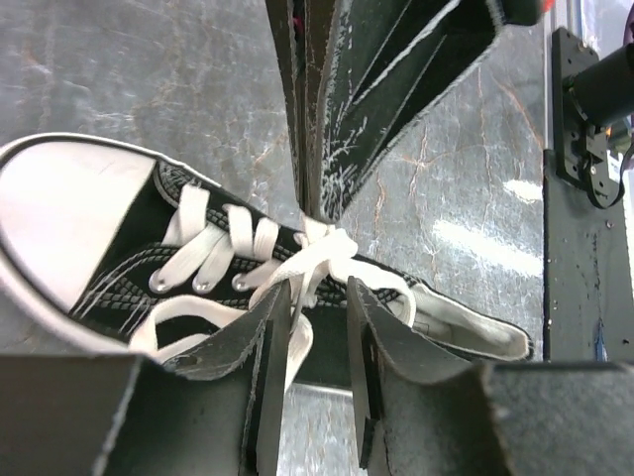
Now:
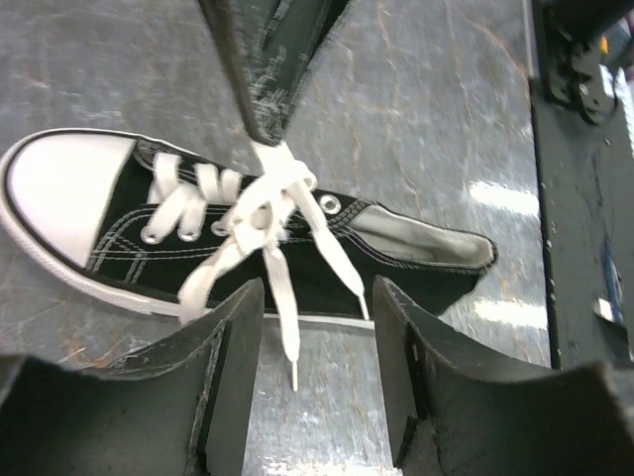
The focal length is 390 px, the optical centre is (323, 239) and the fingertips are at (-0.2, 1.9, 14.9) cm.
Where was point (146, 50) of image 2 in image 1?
[171, 50]
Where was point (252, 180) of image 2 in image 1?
[295, 242]
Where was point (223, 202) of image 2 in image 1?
[253, 256]
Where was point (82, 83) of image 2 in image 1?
[93, 76]
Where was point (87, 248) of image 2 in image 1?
[80, 287]
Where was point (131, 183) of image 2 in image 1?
[145, 216]
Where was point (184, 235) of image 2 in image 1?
[198, 284]
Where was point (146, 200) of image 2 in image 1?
[162, 239]
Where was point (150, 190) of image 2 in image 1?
[168, 228]
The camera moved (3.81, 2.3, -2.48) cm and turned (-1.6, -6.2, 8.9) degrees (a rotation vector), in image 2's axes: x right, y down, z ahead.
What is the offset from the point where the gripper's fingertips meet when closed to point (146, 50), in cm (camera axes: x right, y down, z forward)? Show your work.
Same point in image 1: (171, 50)
Lens distortion: small
With the camera's turn undone = (171, 50) rotated by (1.6, 6.2, -8.9) degrees = (189, 66)
Parallax in x = 189 - 146 = 43 px
Pixels from centre = 189 - 323 = -134 px
Depth = (focal length * move right - pixels from centre * move ahead) / parallax = (390 * 3.81 - (-134) * (-2.48)) / 43 = (1485.9 - 332.32) / 43 = 1153.58 / 43 = 26.8 cm
Right of the camera ~ -12.3 cm
Down from the camera ~ -13.2 cm
Offset = (right, down, depth) - fingertips = (-12.3, -13.2, 26.8) - (-0.2, 1.9, 14.9) = (-12.1, -15.1, 11.9) cm
Between the fingers? no
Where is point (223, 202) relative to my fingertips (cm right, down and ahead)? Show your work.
Same point in image 1: (253, 256)
Lens distortion: small
With the camera's turn undone = (253, 256) rotated by (1.6, 6.2, -8.9) degrees = (298, 252)
Parallax in x = 298 - 223 = 75 px
Pixels from centre = 298 - 323 = -25 px
Depth = (focal length * move right - pixels from centre * move ahead) / parallax = (390 * 3.81 - (-25) * (-2.48)) / 75 = (1485.9 - 62) / 75 = 1423.9 / 75 = 19.0 cm
Right of the camera = (x - centre x) * depth / focal length = (223 - 323) * 19.0 / 390 = -4.9 cm
Down from the camera = (y - centre y) * depth / focal length = (202 - 239) * 19.0 / 390 = -1.8 cm
Offset = (right, down, depth) - fingertips = (-4.9, -1.8, 19.0) - (-0.2, 1.9, 14.9) = (-4.7, -3.7, 4.1) cm
Between the fingers? no
